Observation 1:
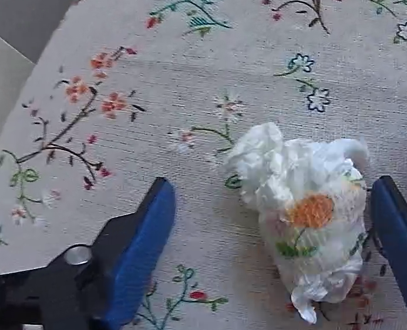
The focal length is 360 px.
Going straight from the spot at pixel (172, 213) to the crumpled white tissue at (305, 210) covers 4 cm.
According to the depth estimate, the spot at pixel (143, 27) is 14 cm from the camera.
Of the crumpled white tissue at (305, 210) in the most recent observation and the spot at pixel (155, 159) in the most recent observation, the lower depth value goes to the crumpled white tissue at (305, 210) in the most recent observation.
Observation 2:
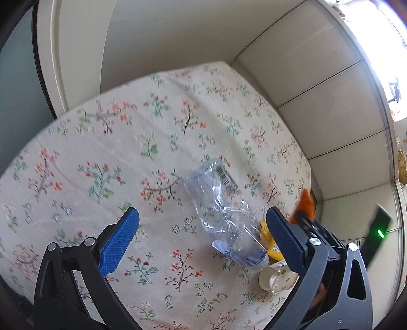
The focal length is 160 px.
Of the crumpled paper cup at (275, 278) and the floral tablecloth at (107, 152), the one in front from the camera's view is the floral tablecloth.
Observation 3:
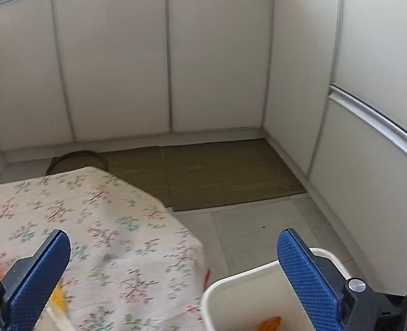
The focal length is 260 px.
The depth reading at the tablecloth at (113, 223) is 41 cm.
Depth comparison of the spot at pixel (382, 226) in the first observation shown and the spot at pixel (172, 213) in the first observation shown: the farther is the spot at pixel (172, 213) in the first observation shown.
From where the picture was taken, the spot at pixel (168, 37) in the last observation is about 81 cm away.
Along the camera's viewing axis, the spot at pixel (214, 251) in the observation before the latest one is 19 cm out.
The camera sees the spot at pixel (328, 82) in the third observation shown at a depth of 63 cm.
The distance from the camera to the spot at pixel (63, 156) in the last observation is 99 cm.
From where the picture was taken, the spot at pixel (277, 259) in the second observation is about 24 cm away.
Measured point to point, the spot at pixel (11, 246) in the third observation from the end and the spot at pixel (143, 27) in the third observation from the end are 11 cm apart.
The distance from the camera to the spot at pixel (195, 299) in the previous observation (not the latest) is 16 cm.
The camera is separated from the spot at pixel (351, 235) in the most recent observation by 59 cm.
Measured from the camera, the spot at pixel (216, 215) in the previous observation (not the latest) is 20 cm away.
